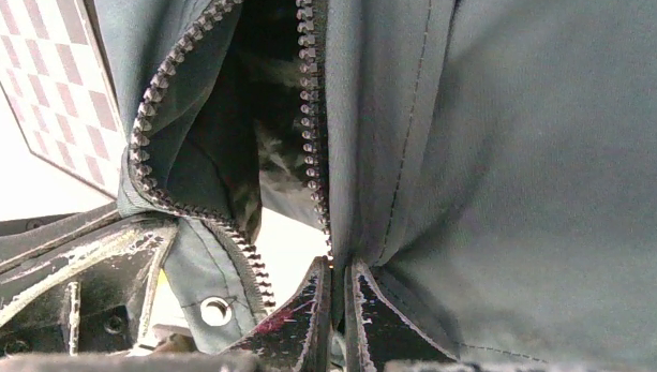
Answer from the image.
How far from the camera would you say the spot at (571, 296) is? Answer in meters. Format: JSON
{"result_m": 0.145}

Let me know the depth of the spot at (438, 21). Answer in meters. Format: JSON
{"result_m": 0.128}

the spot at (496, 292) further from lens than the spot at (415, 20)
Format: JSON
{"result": true}

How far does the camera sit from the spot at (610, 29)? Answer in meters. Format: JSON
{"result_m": 0.111}

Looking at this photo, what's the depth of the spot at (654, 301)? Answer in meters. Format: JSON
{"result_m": 0.131}

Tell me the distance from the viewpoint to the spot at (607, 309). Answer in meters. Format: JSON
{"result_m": 0.140}

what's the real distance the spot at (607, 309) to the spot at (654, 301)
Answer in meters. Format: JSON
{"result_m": 0.014}

